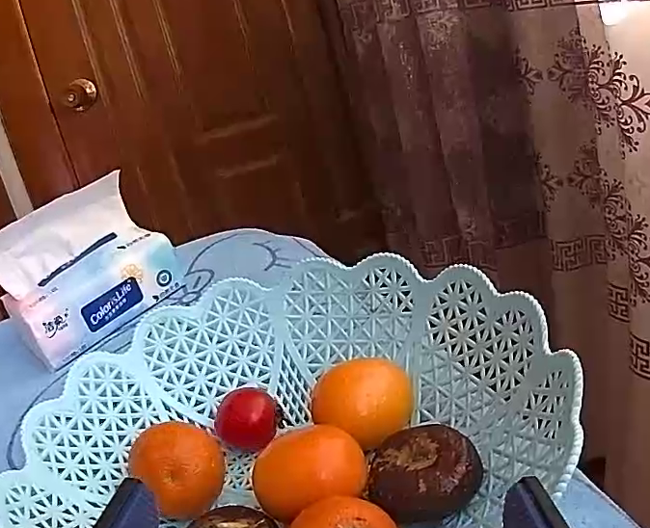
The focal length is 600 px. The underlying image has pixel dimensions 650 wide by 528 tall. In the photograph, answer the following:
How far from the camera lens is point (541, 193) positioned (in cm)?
85.0

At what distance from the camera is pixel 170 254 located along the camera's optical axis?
436 mm

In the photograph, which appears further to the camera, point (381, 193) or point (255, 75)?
point (255, 75)

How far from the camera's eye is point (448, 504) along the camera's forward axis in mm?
182

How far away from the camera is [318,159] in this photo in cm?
129.2

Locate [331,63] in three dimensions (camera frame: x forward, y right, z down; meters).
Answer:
(1.229, 0.013, -0.434)

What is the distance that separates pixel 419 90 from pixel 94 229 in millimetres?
577

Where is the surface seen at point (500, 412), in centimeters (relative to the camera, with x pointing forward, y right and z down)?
(20.8, 6.5, 5.4)

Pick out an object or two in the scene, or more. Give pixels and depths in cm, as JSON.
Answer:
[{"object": "pale green lattice basket", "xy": [458, 322], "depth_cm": 24.7}]

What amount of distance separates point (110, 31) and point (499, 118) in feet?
2.735

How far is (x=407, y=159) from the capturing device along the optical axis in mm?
927

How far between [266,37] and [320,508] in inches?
46.36

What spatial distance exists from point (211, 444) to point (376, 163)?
0.898m

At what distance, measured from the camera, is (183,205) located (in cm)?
129.6

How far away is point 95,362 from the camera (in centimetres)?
25.7

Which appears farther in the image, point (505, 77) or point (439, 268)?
point (439, 268)

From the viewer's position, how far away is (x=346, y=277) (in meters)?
0.285

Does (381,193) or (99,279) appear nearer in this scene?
(99,279)
